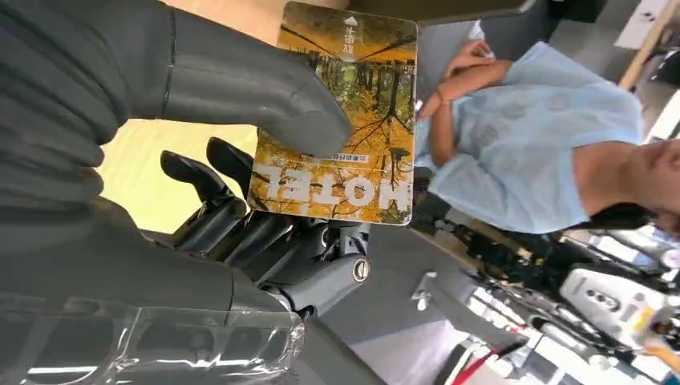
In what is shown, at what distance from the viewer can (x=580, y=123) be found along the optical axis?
74.1 centimetres

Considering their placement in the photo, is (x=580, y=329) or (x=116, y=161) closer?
(x=116, y=161)

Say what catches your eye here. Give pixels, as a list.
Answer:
- card (373, 112)

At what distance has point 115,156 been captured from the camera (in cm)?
29.1

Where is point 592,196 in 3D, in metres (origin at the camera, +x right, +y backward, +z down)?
(0.521, -0.711, 0.004)

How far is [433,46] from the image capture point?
553 mm

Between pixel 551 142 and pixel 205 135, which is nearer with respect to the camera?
pixel 205 135

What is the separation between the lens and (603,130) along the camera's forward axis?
71.9cm

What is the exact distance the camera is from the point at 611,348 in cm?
146.6

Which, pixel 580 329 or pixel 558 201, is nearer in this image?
pixel 558 201

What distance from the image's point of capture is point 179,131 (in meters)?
0.32

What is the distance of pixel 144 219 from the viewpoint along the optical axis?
34.0cm

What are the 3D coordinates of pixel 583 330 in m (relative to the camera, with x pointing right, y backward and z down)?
(1.075, -1.519, 0.597)

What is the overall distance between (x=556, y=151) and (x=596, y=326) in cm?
115.5

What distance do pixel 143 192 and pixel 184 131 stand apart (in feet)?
0.23

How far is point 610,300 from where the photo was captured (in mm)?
1409

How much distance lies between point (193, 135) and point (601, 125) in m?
0.80

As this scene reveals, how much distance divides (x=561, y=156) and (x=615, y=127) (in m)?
0.12
